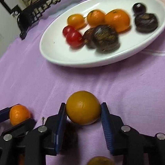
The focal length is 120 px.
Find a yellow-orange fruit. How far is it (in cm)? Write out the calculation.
Location: (83, 107)
Endpoints: (65, 108), (100, 108)
Apparent size = 100 - 65 = 35 px
Real size ~ 3.5 cm
Distance = focal length * real size / apparent size = 120 * 3.5 / 35 = 12.0 cm
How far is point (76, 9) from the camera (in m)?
0.289
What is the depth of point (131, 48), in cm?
11.9
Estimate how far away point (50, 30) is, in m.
0.259
